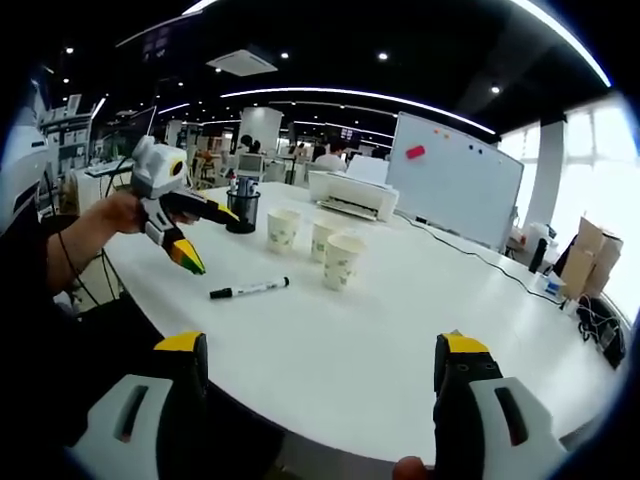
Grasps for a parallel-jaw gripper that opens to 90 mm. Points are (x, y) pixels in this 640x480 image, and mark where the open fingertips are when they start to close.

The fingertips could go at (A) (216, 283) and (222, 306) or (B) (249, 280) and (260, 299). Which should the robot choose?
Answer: B

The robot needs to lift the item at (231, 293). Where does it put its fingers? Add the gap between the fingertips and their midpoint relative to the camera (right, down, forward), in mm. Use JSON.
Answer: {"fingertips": [[242, 280], [252, 302]], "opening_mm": 57, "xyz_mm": [-118, 76, 309]}

